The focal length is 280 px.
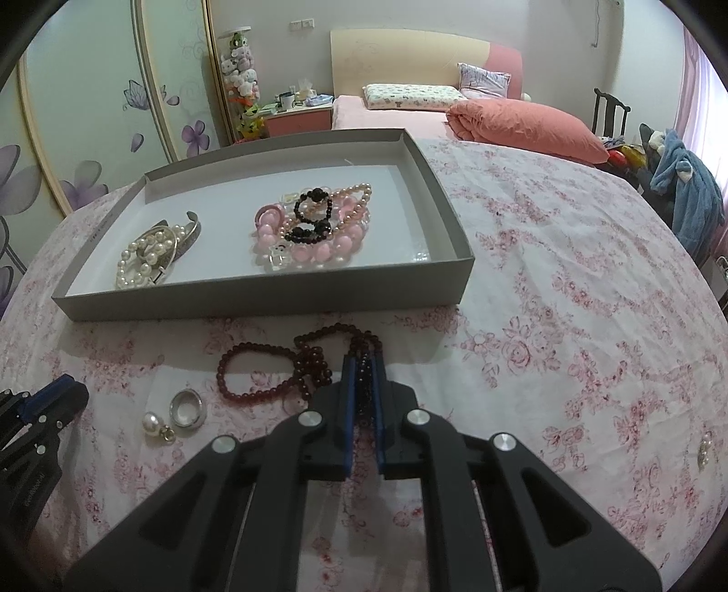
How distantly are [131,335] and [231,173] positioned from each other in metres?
0.21

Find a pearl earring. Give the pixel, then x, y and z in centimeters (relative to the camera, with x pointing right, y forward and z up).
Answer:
[152,423], at (-10.5, 10.0, -6.3)

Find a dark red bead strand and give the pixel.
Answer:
(282, 369)

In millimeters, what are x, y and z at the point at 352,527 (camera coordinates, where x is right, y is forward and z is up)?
(-4, 84, -92)

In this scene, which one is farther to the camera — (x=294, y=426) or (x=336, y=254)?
(x=336, y=254)

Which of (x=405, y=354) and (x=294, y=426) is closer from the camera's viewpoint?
(x=294, y=426)

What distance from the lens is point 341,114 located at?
1368 millimetres

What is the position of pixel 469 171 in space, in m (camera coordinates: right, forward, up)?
(0.113, 0.260, 0.133)

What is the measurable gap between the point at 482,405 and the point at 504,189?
0.706ft

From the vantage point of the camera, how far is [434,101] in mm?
1363

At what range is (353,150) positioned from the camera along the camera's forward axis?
264mm

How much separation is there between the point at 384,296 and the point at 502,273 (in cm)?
8.6

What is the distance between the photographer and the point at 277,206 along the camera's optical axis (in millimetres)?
193

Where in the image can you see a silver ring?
[187,408]

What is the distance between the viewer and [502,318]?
145 millimetres

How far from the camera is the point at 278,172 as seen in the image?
0.26m

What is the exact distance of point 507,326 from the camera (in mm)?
141

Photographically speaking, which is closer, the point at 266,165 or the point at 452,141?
the point at 266,165

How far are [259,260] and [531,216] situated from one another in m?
0.23

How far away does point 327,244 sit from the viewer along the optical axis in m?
0.17
